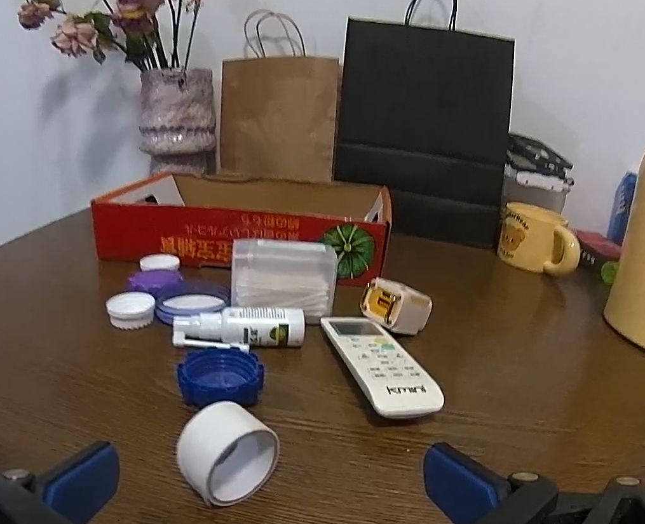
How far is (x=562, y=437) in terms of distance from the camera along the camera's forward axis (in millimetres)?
275

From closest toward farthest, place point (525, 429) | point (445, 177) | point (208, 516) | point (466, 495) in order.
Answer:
point (466, 495), point (208, 516), point (525, 429), point (445, 177)

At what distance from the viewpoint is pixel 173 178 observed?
70.3cm

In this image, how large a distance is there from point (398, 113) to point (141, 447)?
23.32 inches

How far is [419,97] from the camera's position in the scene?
0.667 meters

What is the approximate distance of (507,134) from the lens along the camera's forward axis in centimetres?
65.2

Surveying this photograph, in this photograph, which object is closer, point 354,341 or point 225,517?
point 225,517

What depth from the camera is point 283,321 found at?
1.130 feet

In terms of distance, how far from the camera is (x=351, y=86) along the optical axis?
682mm

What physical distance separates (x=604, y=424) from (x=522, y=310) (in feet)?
0.663

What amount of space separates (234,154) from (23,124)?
0.560 meters

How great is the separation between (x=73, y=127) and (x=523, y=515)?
1056mm

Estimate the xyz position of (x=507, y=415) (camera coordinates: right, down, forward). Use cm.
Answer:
(13.0, 10.1, 29.7)

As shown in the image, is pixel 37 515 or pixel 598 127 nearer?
pixel 37 515

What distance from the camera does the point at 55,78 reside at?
861 millimetres

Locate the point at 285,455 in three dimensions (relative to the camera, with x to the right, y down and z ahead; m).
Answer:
(-0.019, 0.106, 0.244)

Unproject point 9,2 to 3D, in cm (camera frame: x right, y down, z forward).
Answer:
(-69.9, -65.4, 81.0)

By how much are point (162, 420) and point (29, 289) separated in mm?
275

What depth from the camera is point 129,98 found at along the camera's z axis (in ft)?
2.804

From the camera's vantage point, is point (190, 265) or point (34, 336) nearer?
point (34, 336)

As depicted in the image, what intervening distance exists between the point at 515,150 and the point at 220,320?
54.5 cm

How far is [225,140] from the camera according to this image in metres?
0.803

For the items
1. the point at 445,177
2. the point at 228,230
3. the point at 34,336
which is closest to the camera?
the point at 34,336
